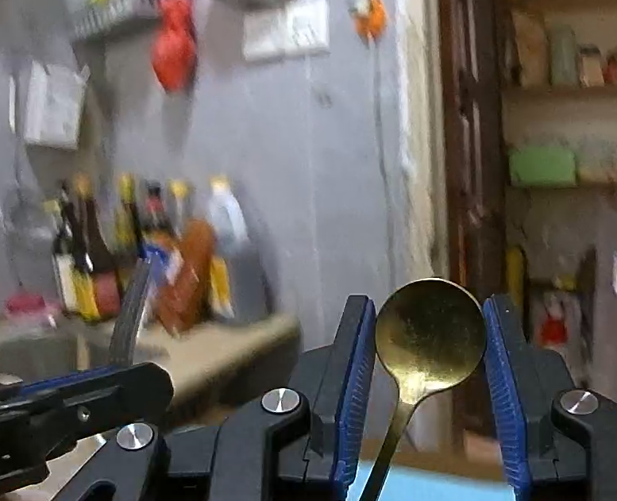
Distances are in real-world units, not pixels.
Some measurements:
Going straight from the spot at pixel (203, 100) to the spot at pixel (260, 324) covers 438 mm.
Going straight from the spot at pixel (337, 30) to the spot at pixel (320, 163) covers 226 mm.
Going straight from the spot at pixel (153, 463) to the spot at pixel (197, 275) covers 769 mm.
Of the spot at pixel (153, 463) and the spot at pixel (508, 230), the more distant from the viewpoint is the spot at pixel (508, 230).
